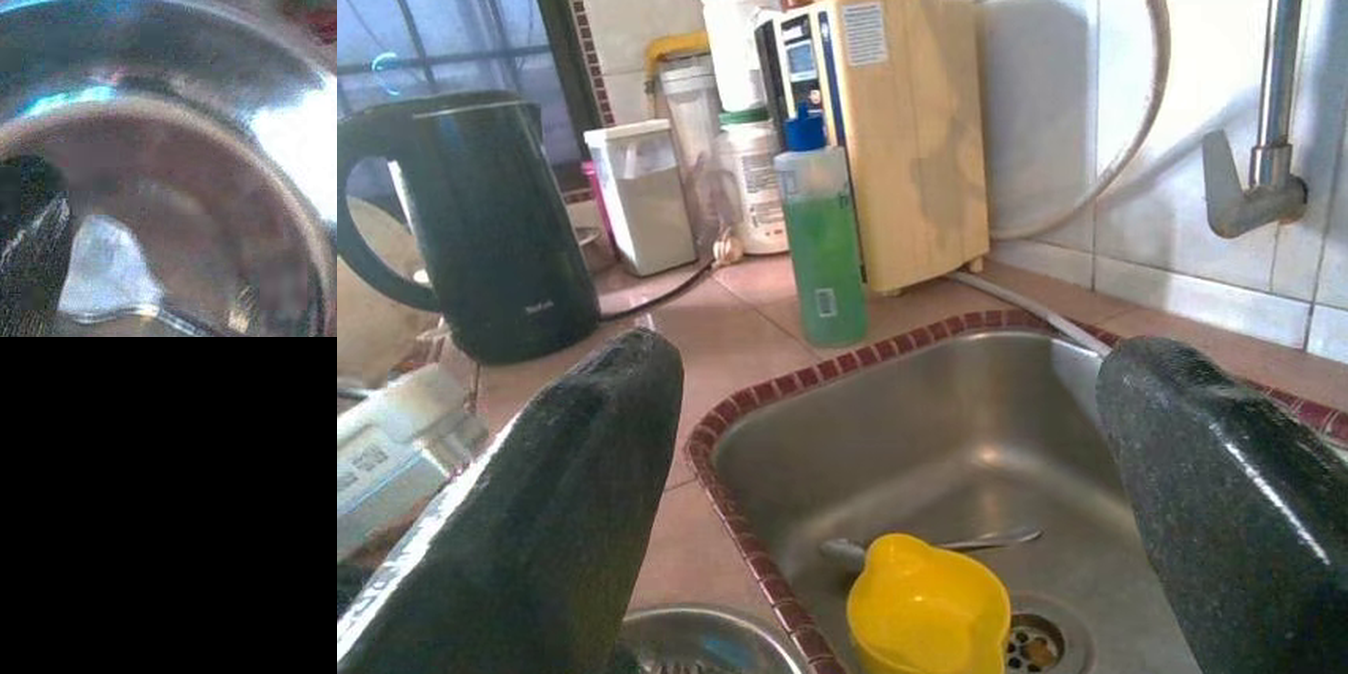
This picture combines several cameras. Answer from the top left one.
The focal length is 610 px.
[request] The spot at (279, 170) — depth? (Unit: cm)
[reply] Close to 16.8 cm.
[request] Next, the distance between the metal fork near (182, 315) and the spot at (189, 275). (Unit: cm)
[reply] That's roughly 1.1 cm.
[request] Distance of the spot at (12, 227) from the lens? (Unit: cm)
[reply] Depth: 7.7 cm.
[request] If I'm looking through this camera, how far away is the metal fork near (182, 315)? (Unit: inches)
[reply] It's roughly 6.2 in from the lens.
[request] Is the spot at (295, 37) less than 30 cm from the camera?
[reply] Yes
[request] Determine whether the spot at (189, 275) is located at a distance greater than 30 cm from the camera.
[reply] No
